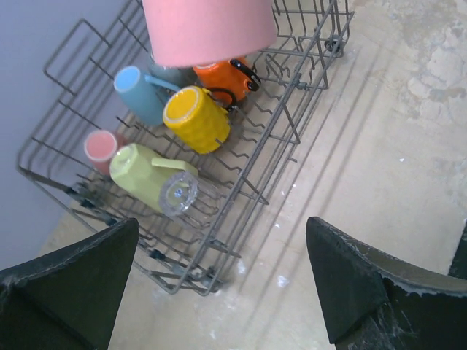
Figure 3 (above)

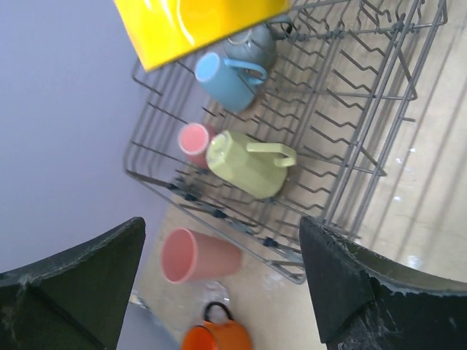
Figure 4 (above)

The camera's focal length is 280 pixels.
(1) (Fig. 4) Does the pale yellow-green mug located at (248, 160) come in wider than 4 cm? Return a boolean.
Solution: true
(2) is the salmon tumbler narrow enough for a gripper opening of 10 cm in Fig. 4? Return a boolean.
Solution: true
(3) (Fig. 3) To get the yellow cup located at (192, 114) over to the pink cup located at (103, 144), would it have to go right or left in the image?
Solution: left
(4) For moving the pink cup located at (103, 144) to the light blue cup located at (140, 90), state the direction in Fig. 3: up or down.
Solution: up
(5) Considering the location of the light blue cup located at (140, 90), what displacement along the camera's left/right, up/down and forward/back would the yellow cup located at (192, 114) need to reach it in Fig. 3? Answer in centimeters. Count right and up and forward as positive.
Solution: [-10.8, 6.2, 8.0]
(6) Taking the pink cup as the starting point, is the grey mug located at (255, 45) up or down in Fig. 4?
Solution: up
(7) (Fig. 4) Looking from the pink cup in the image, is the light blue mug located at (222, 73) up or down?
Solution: up
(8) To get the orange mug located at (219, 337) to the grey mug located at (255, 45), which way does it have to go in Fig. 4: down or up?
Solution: up
